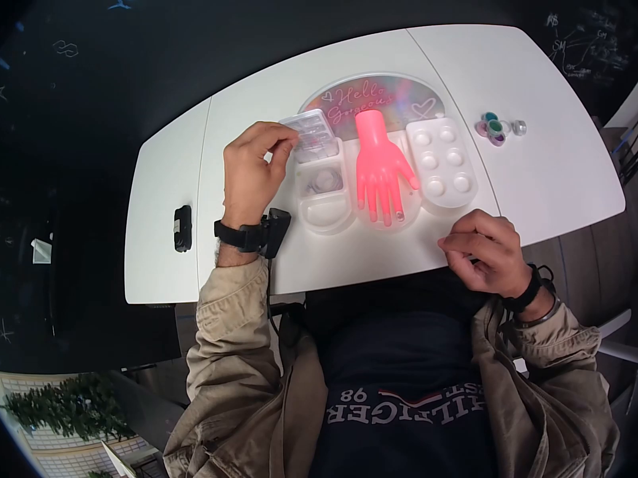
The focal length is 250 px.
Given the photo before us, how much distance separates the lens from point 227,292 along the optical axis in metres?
0.31

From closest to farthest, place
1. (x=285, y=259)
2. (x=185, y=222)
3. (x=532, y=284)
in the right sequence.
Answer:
(x=532, y=284) → (x=285, y=259) → (x=185, y=222)

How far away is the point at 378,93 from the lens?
28.5 centimetres

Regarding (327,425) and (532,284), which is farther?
(532,284)

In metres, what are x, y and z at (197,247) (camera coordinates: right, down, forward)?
(-0.277, 0.020, 0.513)

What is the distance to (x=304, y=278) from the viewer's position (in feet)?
1.35

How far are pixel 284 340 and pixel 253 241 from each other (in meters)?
0.27

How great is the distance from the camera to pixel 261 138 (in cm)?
26.5

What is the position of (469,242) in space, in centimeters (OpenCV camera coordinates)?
(14.9, 0.4, 21.1)

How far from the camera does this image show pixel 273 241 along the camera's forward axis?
1.153ft

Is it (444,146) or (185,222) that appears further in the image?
(185,222)

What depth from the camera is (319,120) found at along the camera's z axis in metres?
0.33

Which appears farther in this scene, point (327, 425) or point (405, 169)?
point (405, 169)

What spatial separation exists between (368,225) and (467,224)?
0.18 m

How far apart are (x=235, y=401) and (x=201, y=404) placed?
4.3 centimetres

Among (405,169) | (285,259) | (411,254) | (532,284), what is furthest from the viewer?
(285,259)

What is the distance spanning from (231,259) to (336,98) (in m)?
0.26

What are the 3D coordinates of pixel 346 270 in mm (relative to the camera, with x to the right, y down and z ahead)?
(44, 52, 394)

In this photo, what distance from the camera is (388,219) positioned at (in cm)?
32.4

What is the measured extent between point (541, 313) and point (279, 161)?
1.330 ft

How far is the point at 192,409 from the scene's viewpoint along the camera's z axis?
0.21 meters

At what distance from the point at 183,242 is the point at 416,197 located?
19.56 inches

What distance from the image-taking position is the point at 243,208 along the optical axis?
289 millimetres
